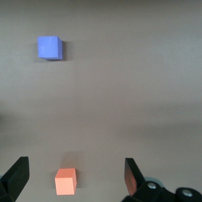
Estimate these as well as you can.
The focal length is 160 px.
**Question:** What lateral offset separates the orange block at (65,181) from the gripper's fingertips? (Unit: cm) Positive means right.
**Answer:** -6.3

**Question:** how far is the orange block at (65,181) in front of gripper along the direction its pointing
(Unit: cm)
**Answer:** 35.0

